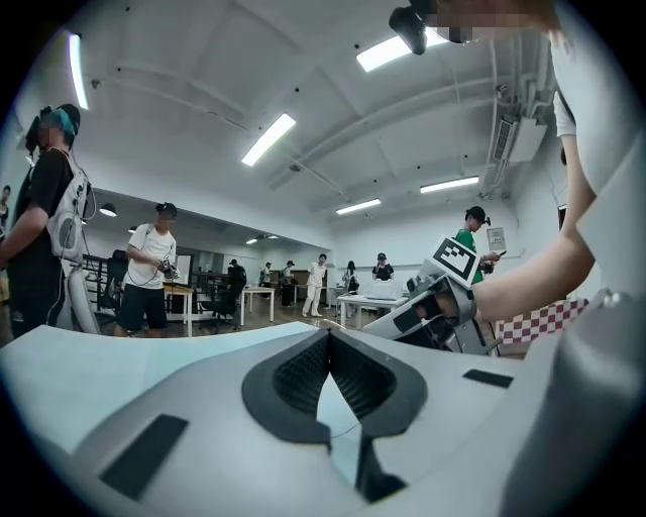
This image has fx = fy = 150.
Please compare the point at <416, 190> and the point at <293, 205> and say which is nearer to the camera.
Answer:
point at <416, 190>
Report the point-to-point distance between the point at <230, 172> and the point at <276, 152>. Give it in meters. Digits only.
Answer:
1.12
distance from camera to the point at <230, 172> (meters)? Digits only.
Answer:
2.84
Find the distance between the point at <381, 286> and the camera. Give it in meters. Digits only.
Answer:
1.90
